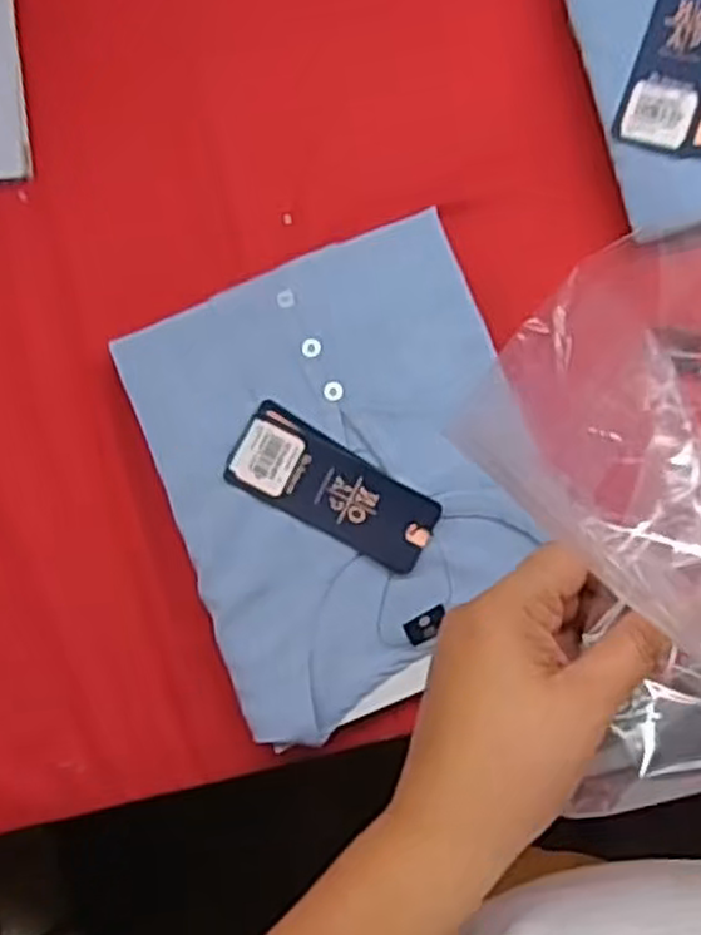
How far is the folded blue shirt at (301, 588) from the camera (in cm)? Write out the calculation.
Edges: (273, 269), (424, 686)
Actual span ~ 25.8 cm
Apparent span = sqrt((424 - 273)**2 + (686 - 269)**2) = 443 px
Focal length ~ 950 px
Distance from the camera = focal length * actual span / apparent span = 950 * 25.8 / 443 = 55.3 cm
